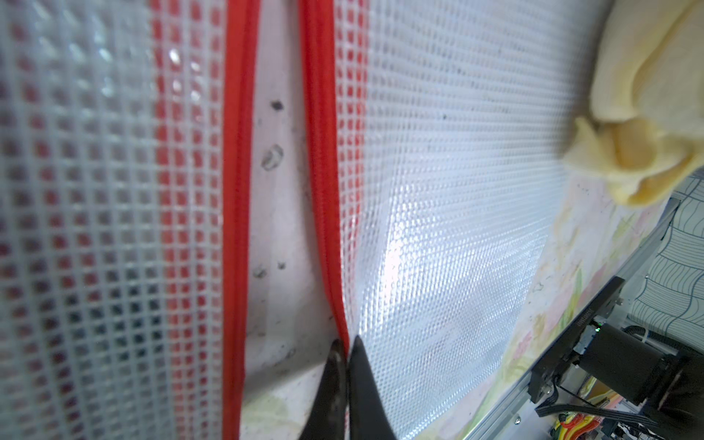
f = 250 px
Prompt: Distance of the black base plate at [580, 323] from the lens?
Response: About 0.30 metres.

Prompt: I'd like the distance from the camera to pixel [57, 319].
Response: About 0.05 metres.

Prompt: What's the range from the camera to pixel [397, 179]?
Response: About 0.08 metres.

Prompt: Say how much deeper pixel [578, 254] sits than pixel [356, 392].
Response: About 0.15 metres.

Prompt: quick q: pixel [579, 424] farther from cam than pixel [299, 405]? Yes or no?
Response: Yes.

